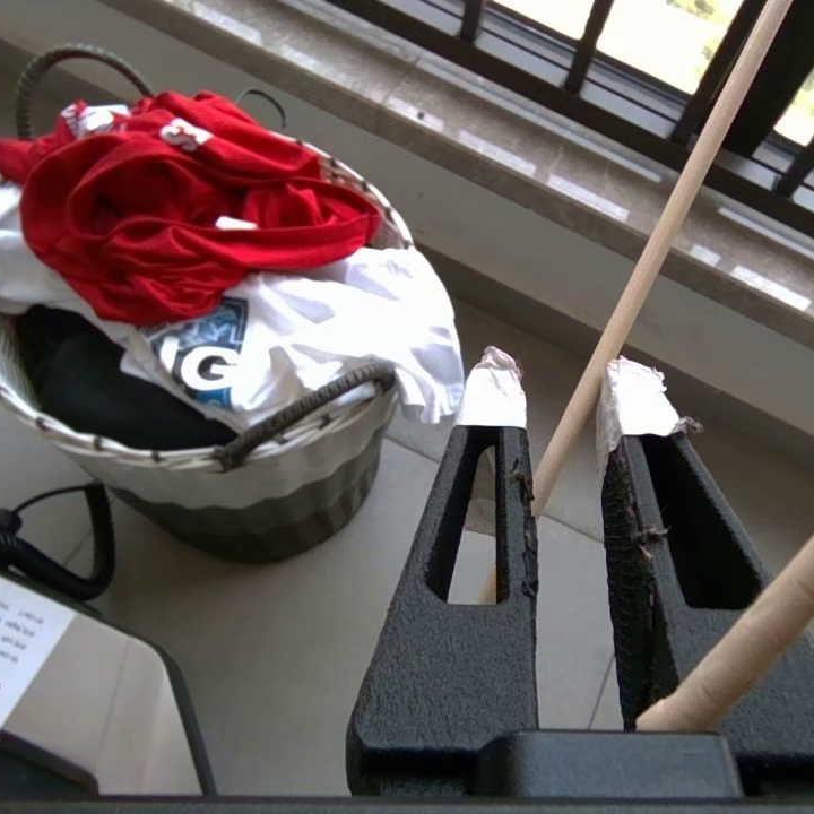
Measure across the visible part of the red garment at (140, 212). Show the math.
Actual size ≈ 22.5 cm
Edge pixels: (33, 251), (309, 151)
Size in pixels = √((309 − 33)² + (251 − 151)²) = 294 px
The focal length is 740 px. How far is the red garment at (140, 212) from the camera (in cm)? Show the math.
Depth = focal length × actual size ÷ size in pixels = 740 × 22.5 ÷ 294 = 56.6 cm
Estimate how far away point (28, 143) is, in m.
0.60
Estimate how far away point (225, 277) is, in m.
0.56
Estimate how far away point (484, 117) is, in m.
0.82
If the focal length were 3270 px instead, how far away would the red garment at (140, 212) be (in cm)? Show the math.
Depth = focal length × actual size ÷ size in pixels = 3270 × 22.5 ÷ 294 = 250.3 cm
